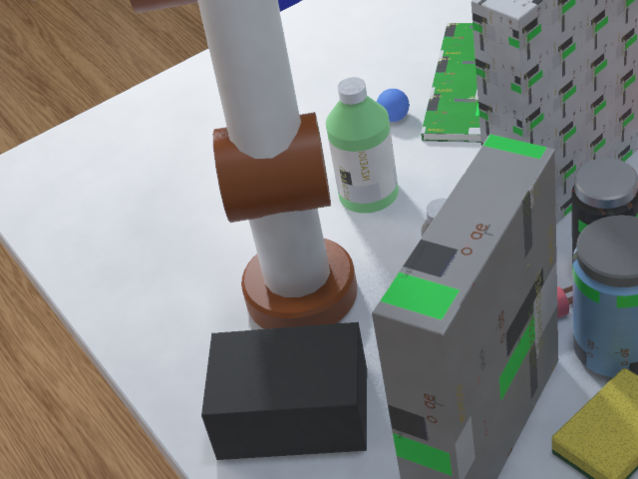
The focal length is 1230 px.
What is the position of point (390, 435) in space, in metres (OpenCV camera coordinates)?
(0.066, 0.182, 1.144)

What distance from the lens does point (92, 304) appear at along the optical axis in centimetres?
132.5

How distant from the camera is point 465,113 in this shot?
144.4cm

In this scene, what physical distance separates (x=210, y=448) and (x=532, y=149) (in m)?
0.42

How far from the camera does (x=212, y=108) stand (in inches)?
60.77

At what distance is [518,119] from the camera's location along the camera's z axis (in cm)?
116.8

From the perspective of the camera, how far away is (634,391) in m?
1.11

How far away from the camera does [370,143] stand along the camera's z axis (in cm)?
129.7

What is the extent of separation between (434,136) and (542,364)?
1.281 ft

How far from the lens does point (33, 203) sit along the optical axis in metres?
1.46

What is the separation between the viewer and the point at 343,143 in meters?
1.30

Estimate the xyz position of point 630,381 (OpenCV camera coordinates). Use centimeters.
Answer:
(28.4, 12.9, 111.8)

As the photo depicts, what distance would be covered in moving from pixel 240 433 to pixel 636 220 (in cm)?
40.7

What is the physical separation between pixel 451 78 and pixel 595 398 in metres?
0.52

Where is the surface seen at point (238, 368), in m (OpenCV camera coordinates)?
(-0.074, 0.119, 1.138)

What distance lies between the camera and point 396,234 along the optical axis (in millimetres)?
1334

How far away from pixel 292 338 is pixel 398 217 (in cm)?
25.7

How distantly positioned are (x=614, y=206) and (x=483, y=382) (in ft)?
0.87
